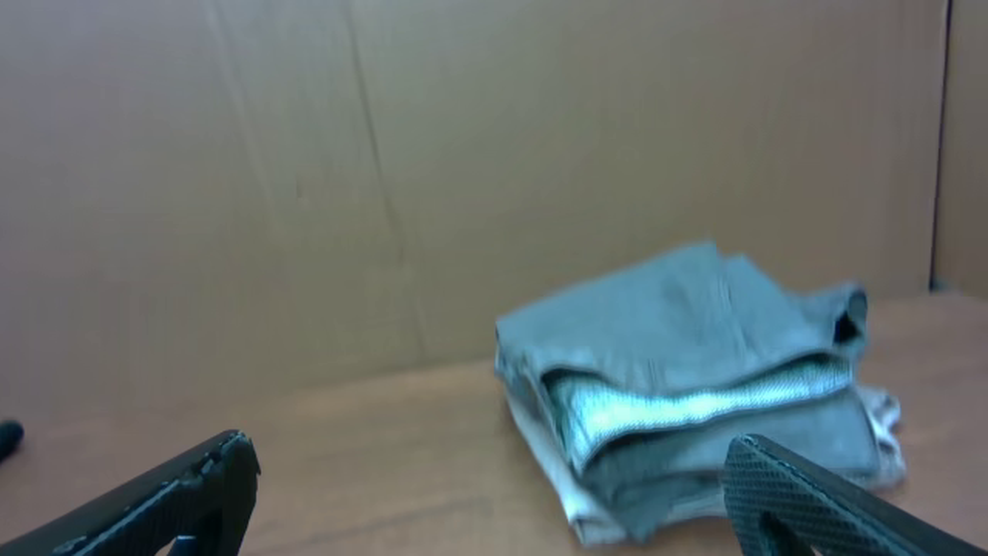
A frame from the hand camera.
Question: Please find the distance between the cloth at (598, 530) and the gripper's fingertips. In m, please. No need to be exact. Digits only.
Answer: 0.29

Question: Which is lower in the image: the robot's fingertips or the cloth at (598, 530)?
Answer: the cloth at (598, 530)

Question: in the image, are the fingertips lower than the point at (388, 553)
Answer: no

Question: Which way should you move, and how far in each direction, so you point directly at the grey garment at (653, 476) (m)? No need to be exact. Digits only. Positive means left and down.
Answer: -0.10, 0.18

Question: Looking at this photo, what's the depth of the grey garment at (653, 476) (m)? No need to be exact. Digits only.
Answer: 0.32

